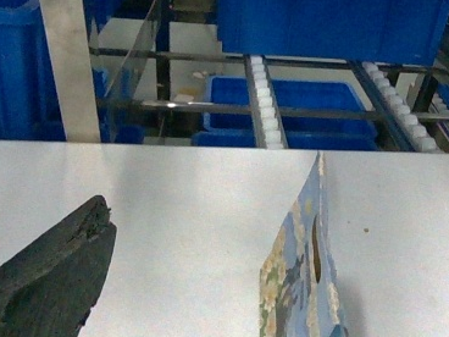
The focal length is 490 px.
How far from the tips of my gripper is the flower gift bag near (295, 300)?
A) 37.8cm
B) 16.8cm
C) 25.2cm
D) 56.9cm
C
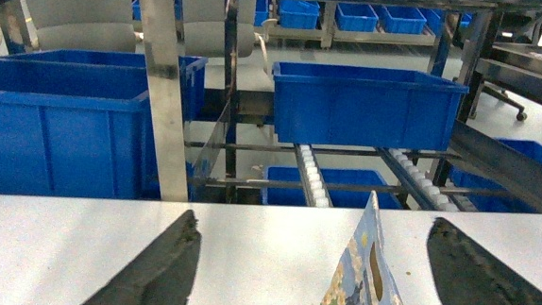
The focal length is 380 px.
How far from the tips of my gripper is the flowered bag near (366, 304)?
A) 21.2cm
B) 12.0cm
A
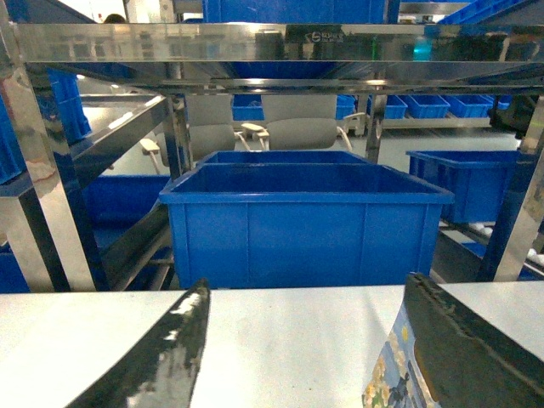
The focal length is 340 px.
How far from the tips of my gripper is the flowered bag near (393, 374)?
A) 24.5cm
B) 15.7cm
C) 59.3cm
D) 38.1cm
A
